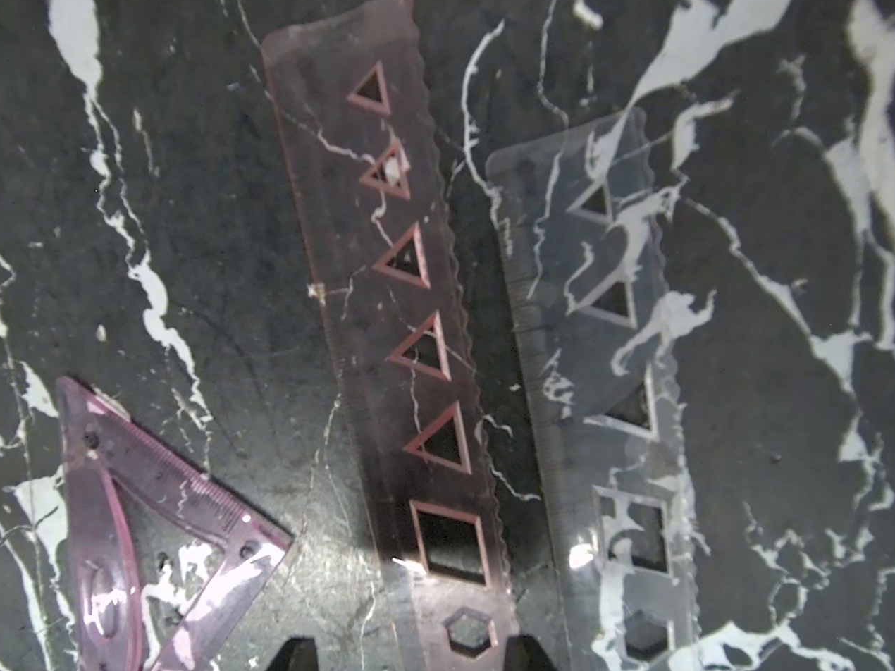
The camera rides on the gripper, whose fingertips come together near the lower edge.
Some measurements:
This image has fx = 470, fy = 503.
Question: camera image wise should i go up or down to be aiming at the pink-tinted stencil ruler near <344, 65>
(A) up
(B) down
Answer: (A) up

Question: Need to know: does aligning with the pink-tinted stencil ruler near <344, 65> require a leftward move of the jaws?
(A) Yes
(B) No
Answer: (A) Yes

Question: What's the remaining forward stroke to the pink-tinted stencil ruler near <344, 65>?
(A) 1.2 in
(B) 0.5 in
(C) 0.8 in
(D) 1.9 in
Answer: (D) 1.9 in

